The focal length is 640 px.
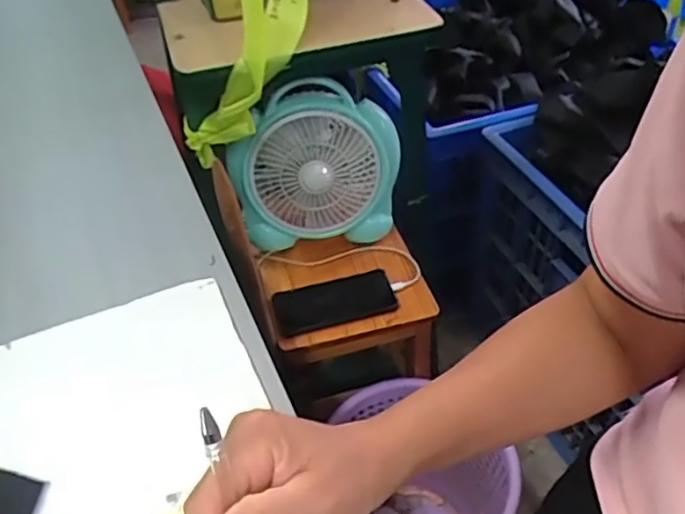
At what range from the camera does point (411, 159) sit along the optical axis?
97.3cm

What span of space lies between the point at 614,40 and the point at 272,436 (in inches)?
56.79

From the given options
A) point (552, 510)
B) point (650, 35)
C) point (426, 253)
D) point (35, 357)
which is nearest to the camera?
point (35, 357)

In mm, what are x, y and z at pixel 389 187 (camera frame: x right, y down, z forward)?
(70, -104, 945)

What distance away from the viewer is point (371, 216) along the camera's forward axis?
953 millimetres

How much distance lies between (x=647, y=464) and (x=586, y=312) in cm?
10.1

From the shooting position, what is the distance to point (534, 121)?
1090 millimetres

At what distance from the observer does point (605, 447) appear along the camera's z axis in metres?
0.458

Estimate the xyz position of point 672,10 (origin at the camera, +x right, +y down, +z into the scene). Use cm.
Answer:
(75.0, -56.1, 144.8)

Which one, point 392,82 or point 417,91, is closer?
point 417,91

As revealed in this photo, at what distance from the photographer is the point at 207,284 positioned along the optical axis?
1.591 ft

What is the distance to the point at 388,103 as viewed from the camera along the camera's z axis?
1.300 m

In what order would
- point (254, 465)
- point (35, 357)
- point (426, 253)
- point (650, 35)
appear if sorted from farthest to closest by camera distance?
point (650, 35), point (426, 253), point (35, 357), point (254, 465)

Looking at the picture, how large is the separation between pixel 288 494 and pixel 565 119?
0.909 meters

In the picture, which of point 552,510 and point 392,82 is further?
point 392,82

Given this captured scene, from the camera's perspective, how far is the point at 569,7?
1481 mm

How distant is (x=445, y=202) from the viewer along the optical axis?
1.104 m

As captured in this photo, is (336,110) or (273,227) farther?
(273,227)

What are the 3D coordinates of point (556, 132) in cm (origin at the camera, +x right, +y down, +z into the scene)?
(34.5, -20.1, 103.0)

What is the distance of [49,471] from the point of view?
1.212ft

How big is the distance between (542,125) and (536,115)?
0.027 m

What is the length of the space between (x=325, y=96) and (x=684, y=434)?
66.6 cm

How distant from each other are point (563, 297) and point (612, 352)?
0.158ft
